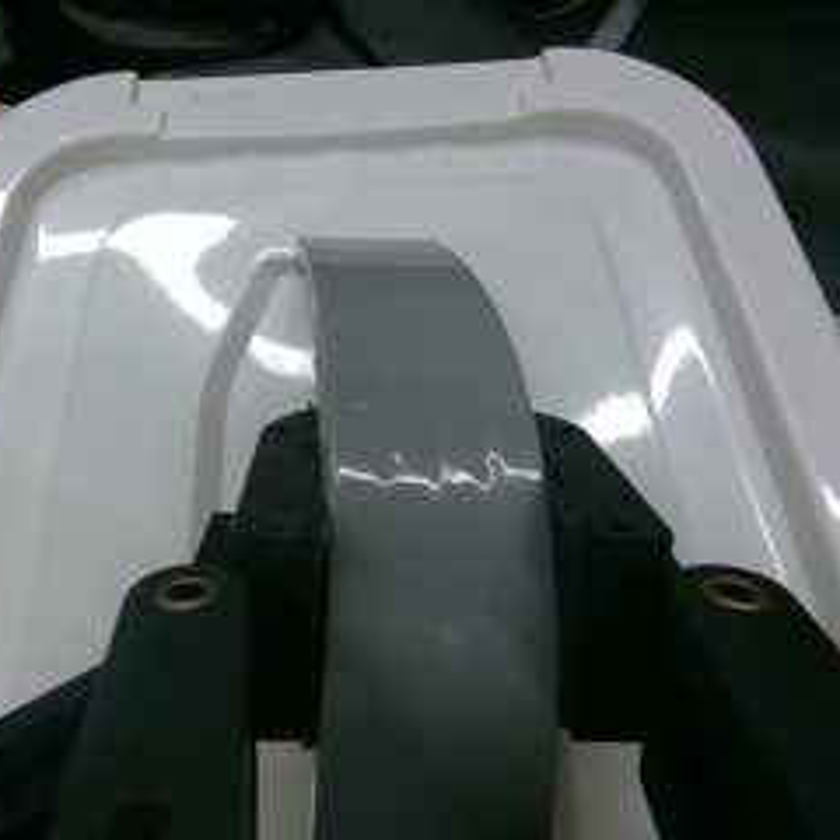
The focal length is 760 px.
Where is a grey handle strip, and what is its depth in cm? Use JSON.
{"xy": [421, 558], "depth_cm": 8.3}
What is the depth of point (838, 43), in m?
1.778
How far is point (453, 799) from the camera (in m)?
0.078
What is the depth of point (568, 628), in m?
0.081
